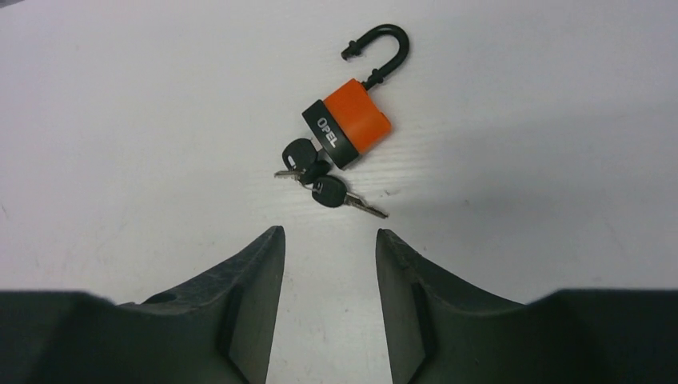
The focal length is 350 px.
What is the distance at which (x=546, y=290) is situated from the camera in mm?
211

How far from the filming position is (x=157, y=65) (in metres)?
0.282

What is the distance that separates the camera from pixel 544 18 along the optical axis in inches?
8.07

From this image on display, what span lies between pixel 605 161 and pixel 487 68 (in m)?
0.087

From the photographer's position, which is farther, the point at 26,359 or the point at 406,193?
the point at 406,193

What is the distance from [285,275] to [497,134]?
17.5cm

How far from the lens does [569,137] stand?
8.03 inches

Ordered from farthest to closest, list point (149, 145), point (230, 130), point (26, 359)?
point (149, 145), point (230, 130), point (26, 359)

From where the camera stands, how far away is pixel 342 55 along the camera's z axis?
23.1 cm

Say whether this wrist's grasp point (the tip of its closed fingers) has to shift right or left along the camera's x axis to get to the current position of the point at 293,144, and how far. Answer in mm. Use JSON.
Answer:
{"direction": "left", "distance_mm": 26}

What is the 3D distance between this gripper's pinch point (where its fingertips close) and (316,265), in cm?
10.9

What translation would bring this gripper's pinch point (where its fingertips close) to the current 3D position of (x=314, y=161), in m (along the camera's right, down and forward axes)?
(-0.011, -0.038, 0.081)

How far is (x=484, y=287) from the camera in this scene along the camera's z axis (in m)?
0.221

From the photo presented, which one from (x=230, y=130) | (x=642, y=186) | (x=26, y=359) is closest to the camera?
(x=26, y=359)

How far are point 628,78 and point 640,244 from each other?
0.312ft

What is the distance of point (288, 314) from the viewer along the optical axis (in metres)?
0.260

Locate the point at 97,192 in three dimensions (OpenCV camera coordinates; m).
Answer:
(-0.213, 0.001, 0.306)

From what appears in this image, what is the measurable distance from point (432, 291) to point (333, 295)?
0.180 meters

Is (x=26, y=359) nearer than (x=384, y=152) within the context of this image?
Yes

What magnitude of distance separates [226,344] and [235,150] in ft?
0.695

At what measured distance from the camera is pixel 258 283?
0.321 feet

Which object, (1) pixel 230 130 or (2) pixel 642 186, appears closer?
(2) pixel 642 186

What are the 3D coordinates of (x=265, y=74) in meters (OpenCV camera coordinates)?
(-0.053, -0.086, 0.256)

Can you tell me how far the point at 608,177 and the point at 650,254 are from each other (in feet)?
0.161

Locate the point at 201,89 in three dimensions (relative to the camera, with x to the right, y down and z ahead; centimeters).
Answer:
(-10.7, -8.0, 27.2)

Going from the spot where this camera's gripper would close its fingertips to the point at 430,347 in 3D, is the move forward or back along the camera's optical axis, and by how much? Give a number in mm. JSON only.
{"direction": "back", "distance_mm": 82}

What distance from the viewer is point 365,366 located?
9.65 inches
